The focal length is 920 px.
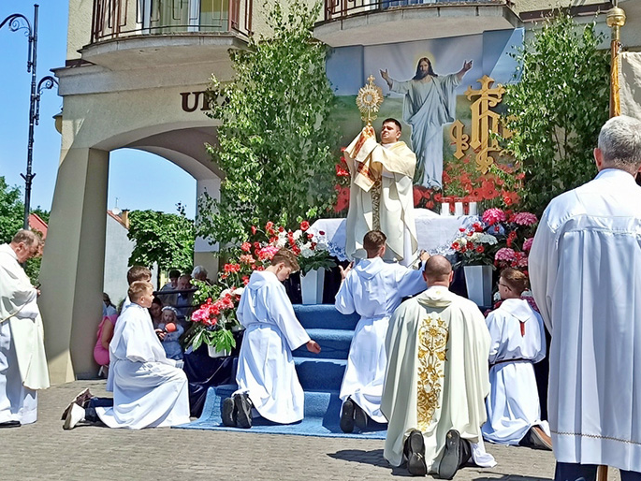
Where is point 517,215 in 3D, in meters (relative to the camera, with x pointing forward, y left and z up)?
(9.87, -2.13, 0.27)

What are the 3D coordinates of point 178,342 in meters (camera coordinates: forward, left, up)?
(12.26, 1.89, -1.36)

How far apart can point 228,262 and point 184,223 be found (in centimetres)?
1141

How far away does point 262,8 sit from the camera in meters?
13.7

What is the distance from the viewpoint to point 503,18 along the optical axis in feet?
38.5

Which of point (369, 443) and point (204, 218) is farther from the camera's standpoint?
point (204, 218)

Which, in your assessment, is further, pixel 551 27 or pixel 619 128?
pixel 551 27

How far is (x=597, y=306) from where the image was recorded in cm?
423

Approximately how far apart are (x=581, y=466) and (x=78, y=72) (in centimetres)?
1223

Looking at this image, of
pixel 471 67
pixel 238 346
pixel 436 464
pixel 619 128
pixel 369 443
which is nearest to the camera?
pixel 619 128

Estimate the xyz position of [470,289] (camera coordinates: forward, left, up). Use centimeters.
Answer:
(991, -162, -53)

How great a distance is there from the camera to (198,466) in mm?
6850

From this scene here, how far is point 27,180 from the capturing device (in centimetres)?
1379

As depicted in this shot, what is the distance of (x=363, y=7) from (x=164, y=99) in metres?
3.39

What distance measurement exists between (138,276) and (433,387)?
370 centimetres

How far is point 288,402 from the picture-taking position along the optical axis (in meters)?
8.87

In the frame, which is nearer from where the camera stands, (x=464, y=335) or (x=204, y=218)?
(x=464, y=335)

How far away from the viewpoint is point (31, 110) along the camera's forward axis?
14148mm

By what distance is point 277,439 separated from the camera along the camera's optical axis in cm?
817

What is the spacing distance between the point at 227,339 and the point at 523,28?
5714 mm

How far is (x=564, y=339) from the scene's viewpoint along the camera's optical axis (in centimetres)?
426

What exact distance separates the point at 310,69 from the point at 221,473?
25.7 feet

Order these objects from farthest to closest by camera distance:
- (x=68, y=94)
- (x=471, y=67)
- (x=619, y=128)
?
(x=68, y=94) → (x=471, y=67) → (x=619, y=128)
